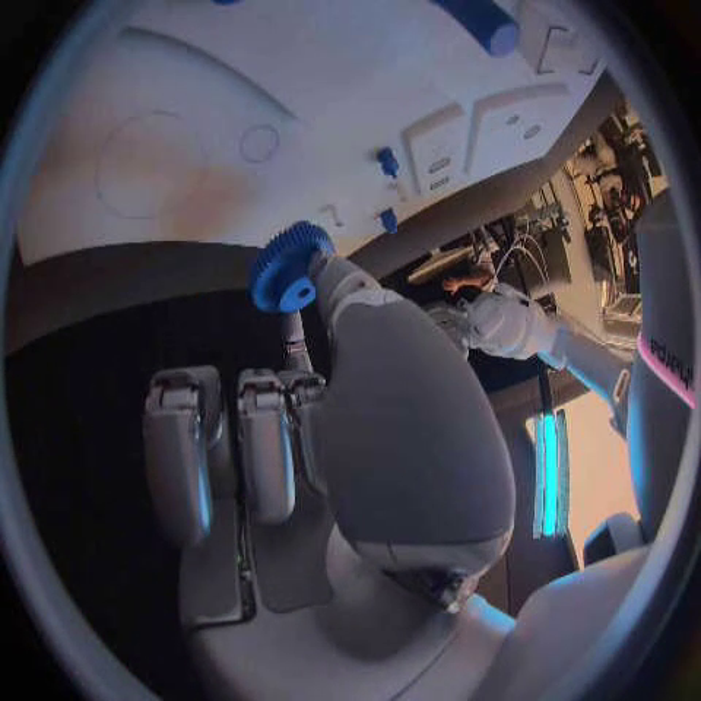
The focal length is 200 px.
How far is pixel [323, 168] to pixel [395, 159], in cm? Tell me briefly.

Close to 6.0 centimetres.

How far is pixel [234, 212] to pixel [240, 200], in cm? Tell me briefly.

Close to 1.2 centimetres.

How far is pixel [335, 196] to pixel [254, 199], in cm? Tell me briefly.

Close to 8.0 centimetres.

